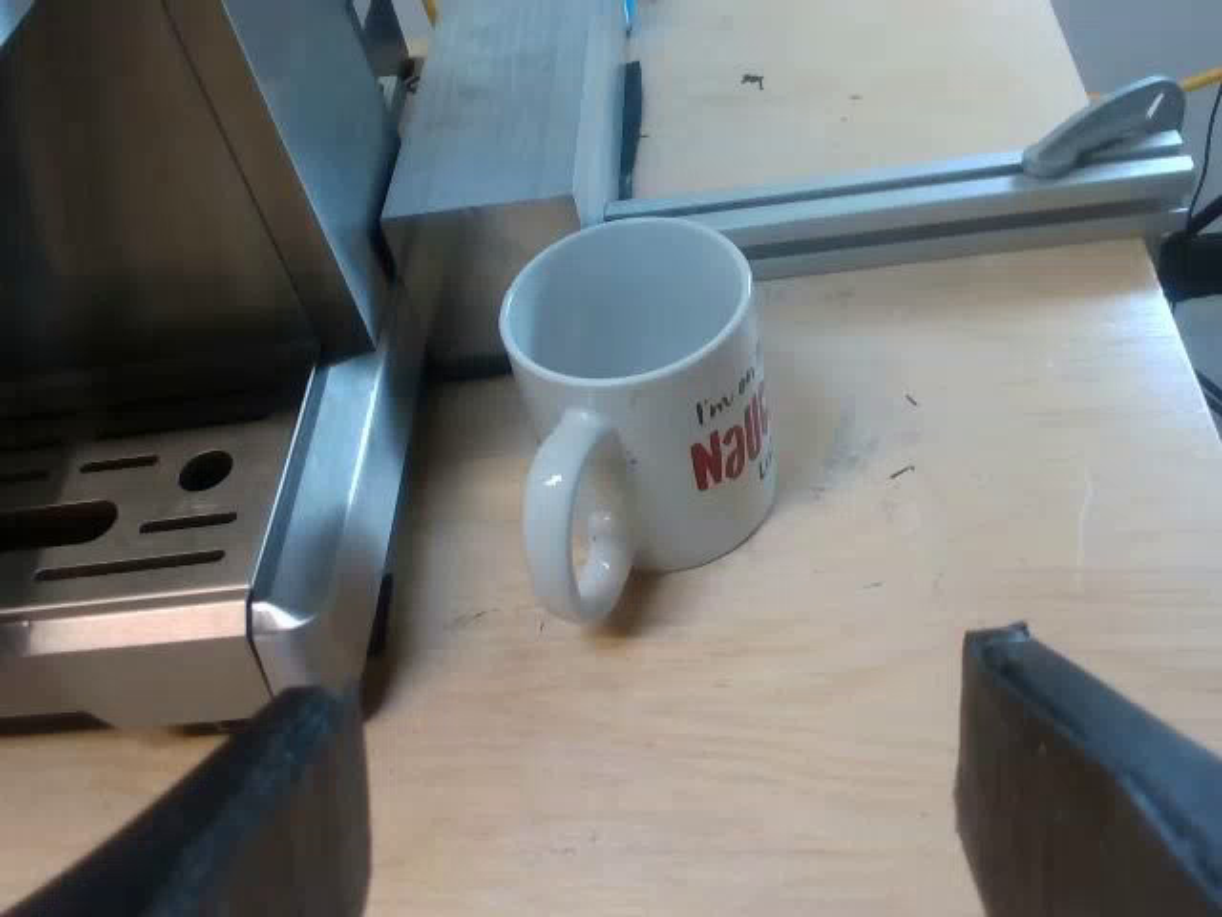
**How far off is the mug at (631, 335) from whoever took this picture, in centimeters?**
approximately 41.8 centimeters

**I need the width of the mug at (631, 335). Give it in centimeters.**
approximately 7.6 centimeters

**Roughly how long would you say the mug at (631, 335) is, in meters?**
approximately 0.120 meters

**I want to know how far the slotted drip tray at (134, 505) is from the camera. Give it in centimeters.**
approximately 39.9 centimeters

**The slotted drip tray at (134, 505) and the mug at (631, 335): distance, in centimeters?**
approximately 18.0 centimeters

